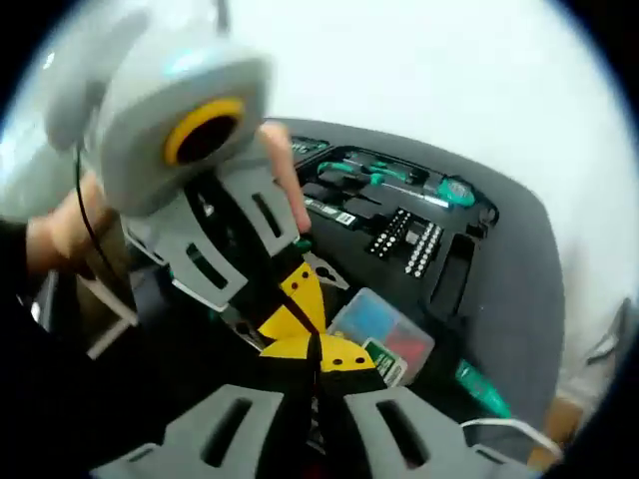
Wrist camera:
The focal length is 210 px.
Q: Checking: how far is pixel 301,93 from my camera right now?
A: Roughly 66.2 cm.
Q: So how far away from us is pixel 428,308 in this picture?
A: Roughly 13.7 cm.
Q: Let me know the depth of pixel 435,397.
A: Roughly 9.3 cm.
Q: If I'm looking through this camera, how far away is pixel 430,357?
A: Roughly 11.4 cm.
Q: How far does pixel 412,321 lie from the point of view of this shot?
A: Roughly 13.6 cm.
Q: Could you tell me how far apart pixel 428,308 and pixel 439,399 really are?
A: Roughly 7.1 cm.
